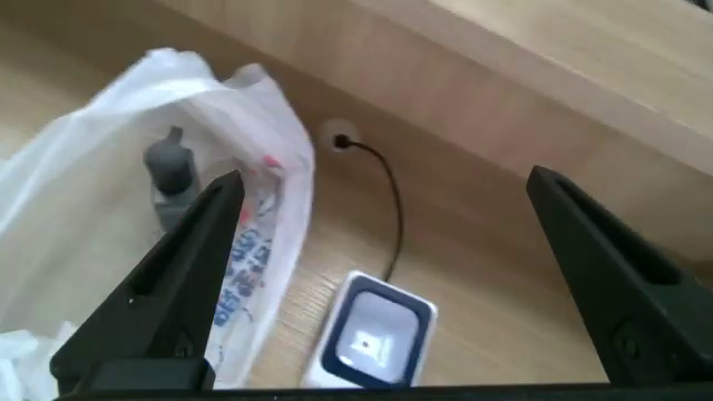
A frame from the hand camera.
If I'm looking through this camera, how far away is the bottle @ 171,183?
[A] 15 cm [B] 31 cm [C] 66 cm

B

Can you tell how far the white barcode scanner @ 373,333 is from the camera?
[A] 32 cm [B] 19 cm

A

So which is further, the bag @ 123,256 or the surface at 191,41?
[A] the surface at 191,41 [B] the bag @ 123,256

A

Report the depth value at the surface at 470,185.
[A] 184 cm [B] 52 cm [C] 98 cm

B

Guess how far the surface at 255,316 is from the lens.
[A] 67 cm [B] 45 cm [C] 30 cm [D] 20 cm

C

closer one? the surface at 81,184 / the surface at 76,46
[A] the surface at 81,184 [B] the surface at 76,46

A

